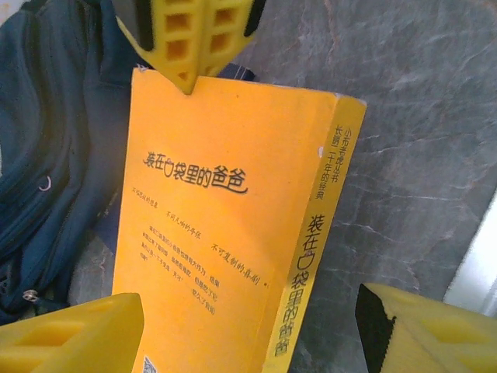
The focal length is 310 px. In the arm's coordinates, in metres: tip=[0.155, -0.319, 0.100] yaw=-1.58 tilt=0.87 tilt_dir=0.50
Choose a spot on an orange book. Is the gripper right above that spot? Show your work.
Orange book: pixel (237, 165)
Going straight down, the gripper lands at: (282, 295)
Error right in the picture ≈ -0.012 m
Error up in the picture ≈ 0.051 m
Picture right, in the arm's axes = (cos(yaw), sin(yaw)) = (cos(-1.58), sin(-1.58)) = (-0.009, -1.000)
Picture up, in the arm's axes = (-sin(yaw), cos(yaw)) = (1.000, -0.009)
Move = error right * picture right + error up * picture up = -0.012 * (-0.009, -1.000) + 0.051 * (1.000, -0.009) = (0.051, 0.012) m
New position = tip + move = (0.155, -0.319) + (0.051, 0.012) = (0.206, -0.307) m
Distance to move = sqrt(0.051^2 + 0.012^2) = 0.052 m
Lined up (within 0.02 m)? 0.052 >= 0.02, so no
